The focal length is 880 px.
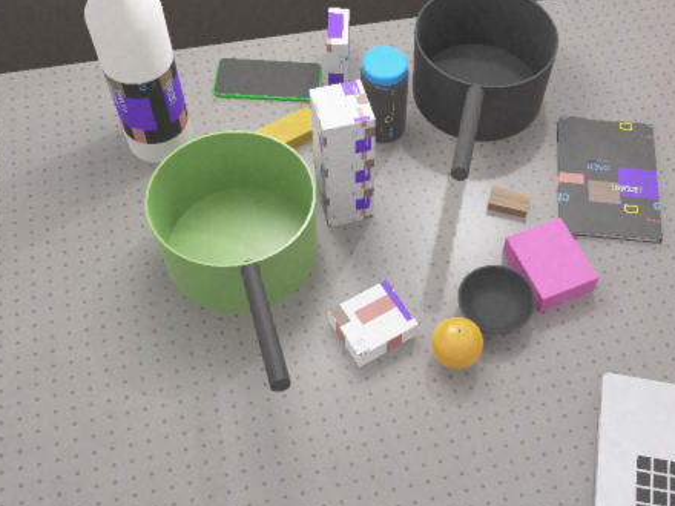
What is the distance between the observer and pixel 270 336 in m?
0.943

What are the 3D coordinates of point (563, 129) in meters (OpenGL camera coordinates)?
(0.326, 0.178, -1.251)

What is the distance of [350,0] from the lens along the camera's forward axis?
65.50 inches

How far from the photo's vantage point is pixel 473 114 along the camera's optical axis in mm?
1116

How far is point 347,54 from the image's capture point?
125.9 centimetres

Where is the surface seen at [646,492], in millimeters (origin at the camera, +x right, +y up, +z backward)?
(346, -269, -961)

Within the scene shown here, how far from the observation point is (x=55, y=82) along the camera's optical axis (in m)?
1.326

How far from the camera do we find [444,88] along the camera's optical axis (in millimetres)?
1190

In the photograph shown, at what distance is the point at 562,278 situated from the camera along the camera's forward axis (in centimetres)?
108.8

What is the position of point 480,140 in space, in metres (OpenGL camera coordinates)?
(0.205, 0.161, -1.250)

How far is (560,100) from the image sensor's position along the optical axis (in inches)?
50.91

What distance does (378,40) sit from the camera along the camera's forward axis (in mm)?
1364
